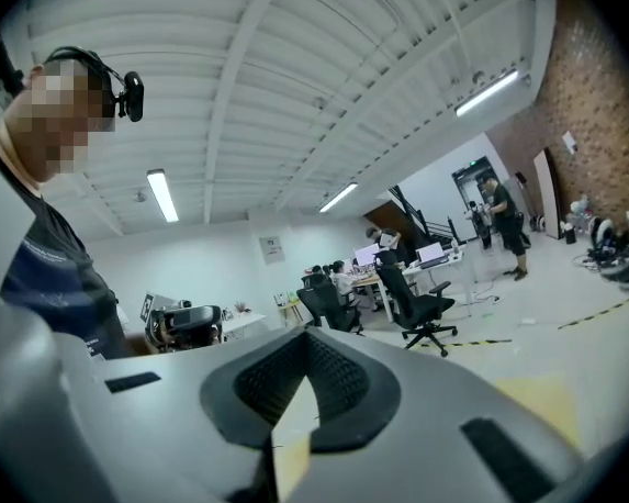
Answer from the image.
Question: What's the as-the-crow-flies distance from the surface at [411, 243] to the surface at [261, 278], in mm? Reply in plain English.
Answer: The straight-line distance between the surface at [411, 243] and the surface at [261, 278] is 5401 mm.

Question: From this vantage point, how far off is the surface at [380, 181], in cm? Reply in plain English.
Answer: The surface at [380, 181] is at a depth of 365.3 cm.

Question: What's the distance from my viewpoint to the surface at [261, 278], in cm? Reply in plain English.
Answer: Along the camera's viewing axis, the surface at [261, 278] is 319.4 cm out.

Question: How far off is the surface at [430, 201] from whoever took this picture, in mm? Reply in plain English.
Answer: The range from the camera to the surface at [430, 201] is 5977 mm.

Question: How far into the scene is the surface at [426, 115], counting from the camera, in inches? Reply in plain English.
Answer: In this image, the depth of the surface at [426, 115] is roughly 77.6 in.

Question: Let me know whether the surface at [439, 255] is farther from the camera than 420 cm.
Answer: no

